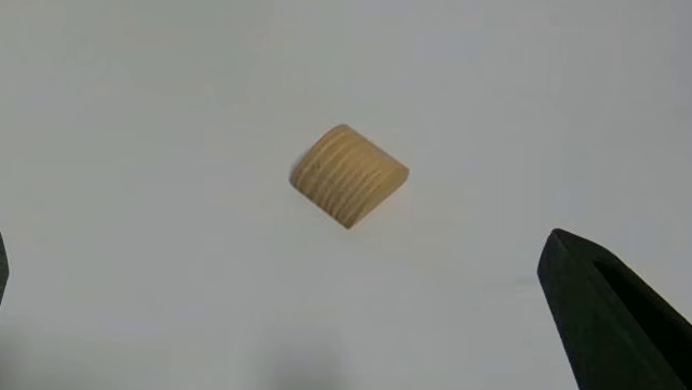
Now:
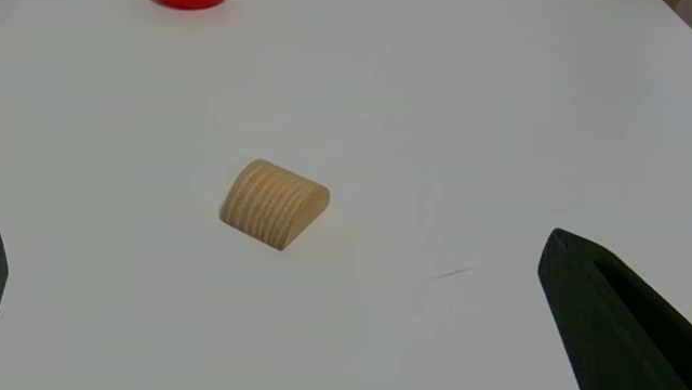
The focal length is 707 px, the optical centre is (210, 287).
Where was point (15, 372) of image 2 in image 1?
[65, 329]
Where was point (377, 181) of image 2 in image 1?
[461, 160]
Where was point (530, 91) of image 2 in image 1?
[642, 71]
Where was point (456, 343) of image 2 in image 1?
[513, 364]
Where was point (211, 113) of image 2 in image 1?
[295, 50]
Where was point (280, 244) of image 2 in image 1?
[349, 222]
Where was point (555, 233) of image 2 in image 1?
on the gripper
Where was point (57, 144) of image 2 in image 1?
[129, 67]
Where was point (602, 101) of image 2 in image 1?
out of view
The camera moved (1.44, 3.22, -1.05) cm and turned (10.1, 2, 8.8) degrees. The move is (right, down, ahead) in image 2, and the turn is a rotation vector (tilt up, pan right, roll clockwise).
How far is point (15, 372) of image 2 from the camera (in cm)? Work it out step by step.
In image 1: (65, 329)
Lens distortion: small
With the camera's turn undone = (65, 329) rotated by (-10.1, -2, -8.8) degrees = (53, 482)
Shift in y = 482 - 372 = 110 px
Pixels from centre = 482 - 287 = 195 px
Depth = (focal length × move down - pixels from centre × move ahead) / shift = (707 × 3.22 - 195 × (-1.05)) / 110 = (2276.54 - (-204.75)) / 110 = 2481.29 / 110 = 22.6 cm
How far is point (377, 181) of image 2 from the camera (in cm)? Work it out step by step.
In image 1: (461, 160)
Lens distortion: small
With the camera's turn undone = (461, 160) rotated by (-10.1, -2, -8.8) degrees = (417, 252)
Shift in y = 252 - 181 = 71 px
Pixels from centre = 252 - 287 = -35 px
Depth = (focal length × move down - pixels from centre × move ahead) / shift = (707 × 3.22 - (-35) × (-1.05)) / 71 = (2276.54 - 36.75) / 71 = 2239.79 / 71 = 31.5 cm
